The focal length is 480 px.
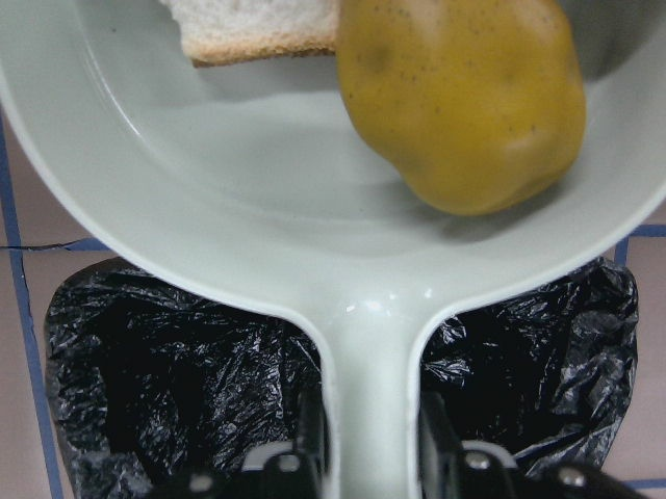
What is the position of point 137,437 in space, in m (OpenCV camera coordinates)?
(-0.121, 0.115, 0.296)

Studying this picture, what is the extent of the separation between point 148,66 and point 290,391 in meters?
0.211

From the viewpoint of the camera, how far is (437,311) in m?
0.143

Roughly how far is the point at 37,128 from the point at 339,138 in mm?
103

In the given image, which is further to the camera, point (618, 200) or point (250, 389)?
point (250, 389)

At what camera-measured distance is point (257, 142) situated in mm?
191

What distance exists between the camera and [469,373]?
12.45 inches

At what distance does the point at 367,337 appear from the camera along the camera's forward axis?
0.480 feet

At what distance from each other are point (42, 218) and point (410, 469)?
350mm

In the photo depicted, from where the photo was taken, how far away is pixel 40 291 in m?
0.381

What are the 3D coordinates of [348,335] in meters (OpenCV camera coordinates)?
(0.004, 0.026, 0.146)

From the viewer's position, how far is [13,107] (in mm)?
133

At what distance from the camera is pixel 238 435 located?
0.313 m

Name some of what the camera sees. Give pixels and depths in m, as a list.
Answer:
- pale dustpan [259, 186]: 0.191 m

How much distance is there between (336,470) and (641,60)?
0.521 ft

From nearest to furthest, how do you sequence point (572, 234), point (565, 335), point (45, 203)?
point (572, 234) < point (565, 335) < point (45, 203)

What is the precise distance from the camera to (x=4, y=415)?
402 millimetres

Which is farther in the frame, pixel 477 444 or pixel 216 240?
pixel 216 240
